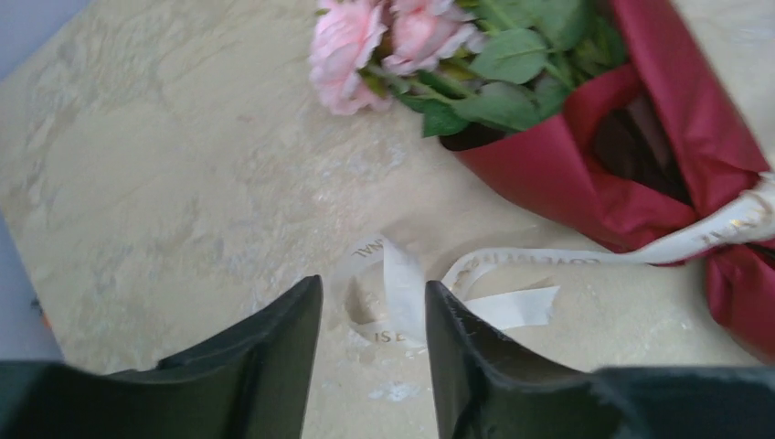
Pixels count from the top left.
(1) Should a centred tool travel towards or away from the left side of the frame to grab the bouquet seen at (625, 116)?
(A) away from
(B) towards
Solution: A
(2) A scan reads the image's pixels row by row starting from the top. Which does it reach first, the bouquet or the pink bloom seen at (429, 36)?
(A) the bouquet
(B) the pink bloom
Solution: B
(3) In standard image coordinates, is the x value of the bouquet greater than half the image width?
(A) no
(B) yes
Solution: B
